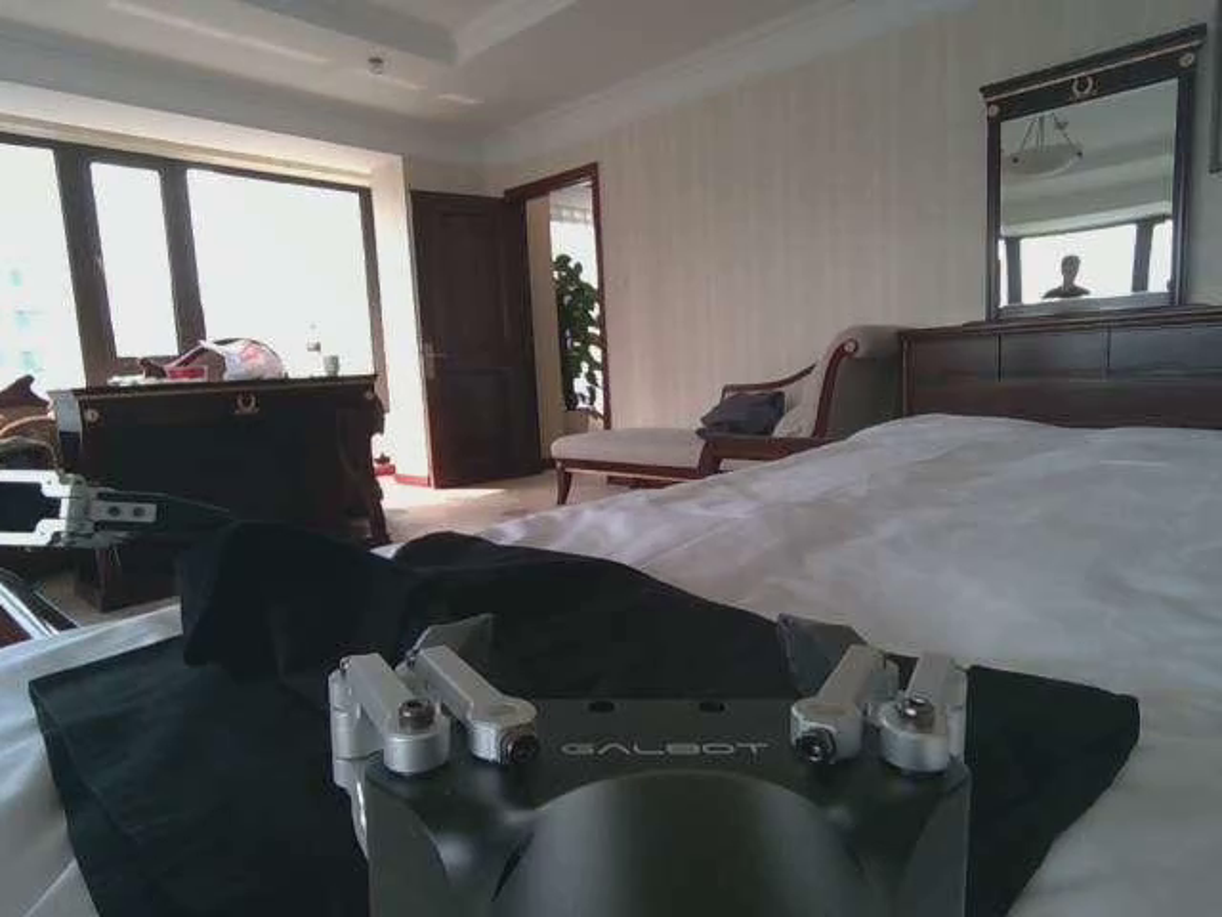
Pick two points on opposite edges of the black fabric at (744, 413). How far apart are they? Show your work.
True size ≈ 38.4 cm
Endpoints: (707, 413), (783, 413)
Apparent size = 783 - 707 = 76 px
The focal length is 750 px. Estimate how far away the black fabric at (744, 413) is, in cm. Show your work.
Distance from the camera = focal length × true size / apparent size = 750 × 38.4 / 76 = 378.9 cm
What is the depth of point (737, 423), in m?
3.606
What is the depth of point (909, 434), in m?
1.433
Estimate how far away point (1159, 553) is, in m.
0.580
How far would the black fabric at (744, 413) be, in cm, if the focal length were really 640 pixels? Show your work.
Distance from the camera = focal length × true size / apparent size = 640 × 38.4 / 76 = 323.4 cm
